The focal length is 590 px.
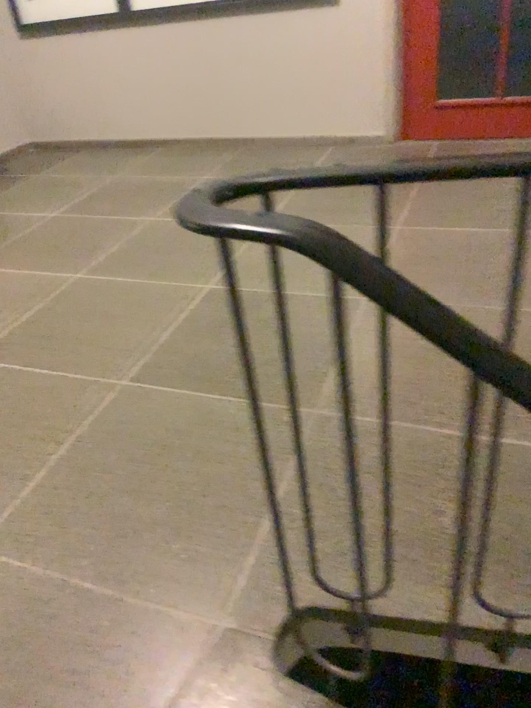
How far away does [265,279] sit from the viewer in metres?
2.43

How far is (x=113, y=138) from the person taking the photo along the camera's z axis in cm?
462

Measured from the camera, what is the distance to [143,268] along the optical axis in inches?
107

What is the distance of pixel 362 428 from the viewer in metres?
1.63

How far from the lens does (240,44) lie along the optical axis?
12.8ft

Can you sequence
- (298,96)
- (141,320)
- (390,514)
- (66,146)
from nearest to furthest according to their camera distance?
1. (390,514)
2. (141,320)
3. (298,96)
4. (66,146)

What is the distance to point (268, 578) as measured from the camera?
128 centimetres

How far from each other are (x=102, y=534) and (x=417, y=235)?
191cm

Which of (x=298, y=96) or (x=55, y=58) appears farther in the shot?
(x=55, y=58)

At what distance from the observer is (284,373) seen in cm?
99

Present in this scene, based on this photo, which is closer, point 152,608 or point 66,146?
point 152,608

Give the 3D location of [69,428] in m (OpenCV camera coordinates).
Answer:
(-0.60, 0.25, 1.79)

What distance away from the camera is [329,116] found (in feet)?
12.9

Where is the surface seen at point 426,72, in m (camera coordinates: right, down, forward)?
(1.00, -1.70, 3.63)

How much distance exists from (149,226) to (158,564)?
2.17 metres

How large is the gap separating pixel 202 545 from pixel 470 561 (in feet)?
1.99

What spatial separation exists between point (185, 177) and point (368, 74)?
1328 millimetres

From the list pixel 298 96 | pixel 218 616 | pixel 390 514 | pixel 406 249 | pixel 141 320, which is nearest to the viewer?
pixel 218 616

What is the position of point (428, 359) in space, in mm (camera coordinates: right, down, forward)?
(524, 42, 1867)

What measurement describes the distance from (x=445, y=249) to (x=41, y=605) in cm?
202

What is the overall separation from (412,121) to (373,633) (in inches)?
132

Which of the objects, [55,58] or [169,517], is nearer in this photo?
[169,517]

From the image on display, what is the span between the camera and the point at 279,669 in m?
1.13
